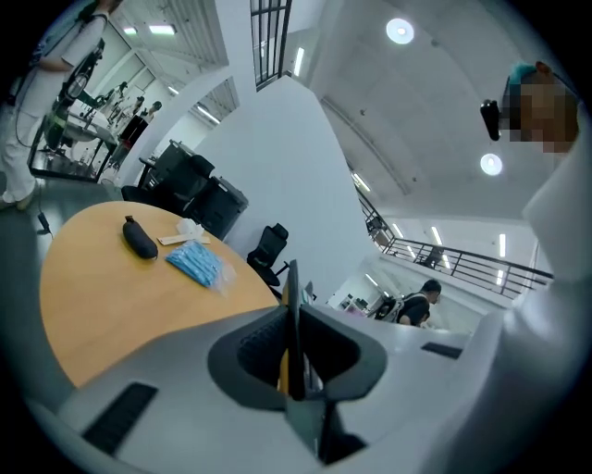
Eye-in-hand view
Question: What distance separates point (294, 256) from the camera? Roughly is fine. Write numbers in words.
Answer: Two hundred fifty-two centimetres

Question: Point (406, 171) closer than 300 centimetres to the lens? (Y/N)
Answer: N

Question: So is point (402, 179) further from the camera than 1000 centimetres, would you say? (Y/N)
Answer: N

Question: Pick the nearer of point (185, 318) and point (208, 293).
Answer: Point (185, 318)

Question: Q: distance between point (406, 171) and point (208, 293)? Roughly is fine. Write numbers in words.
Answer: Six hundred sixty-six centimetres

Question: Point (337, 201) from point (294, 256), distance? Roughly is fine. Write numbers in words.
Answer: One hundred thirty centimetres

